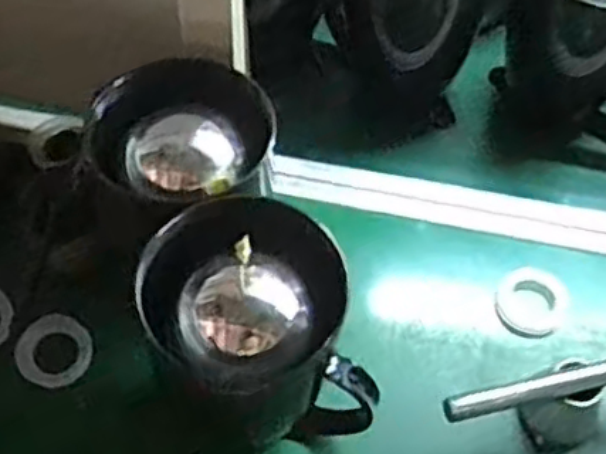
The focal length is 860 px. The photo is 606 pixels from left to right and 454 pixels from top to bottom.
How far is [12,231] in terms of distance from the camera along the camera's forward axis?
0.726 meters

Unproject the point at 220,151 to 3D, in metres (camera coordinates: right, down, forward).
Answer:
(-0.059, -0.055, 0.619)

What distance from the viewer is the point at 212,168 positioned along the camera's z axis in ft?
2.018

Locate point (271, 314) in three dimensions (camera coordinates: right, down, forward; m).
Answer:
(-0.020, 0.056, 0.549)

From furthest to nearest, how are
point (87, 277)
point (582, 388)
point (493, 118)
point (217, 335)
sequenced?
point (493, 118)
point (87, 277)
point (582, 388)
point (217, 335)

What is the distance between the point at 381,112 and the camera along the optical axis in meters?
0.879

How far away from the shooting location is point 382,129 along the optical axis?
34.96 inches

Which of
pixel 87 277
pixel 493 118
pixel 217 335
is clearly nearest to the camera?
pixel 217 335

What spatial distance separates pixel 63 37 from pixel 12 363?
0.910 ft

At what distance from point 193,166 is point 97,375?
7.47 inches

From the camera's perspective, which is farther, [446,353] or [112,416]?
[446,353]

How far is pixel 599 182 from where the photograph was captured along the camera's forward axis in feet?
2.844

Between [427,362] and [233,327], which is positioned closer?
[233,327]

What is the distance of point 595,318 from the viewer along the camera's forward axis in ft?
2.434

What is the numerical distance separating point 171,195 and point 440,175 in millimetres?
366

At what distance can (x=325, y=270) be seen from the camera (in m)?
0.548

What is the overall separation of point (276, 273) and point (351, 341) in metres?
0.247

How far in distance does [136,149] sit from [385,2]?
275 mm

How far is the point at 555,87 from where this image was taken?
826 mm

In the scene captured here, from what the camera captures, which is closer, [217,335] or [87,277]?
[217,335]

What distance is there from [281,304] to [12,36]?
1.207 ft

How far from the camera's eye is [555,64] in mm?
809

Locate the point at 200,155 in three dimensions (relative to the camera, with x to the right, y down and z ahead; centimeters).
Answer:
(-7.4, -5.2, 61.9)
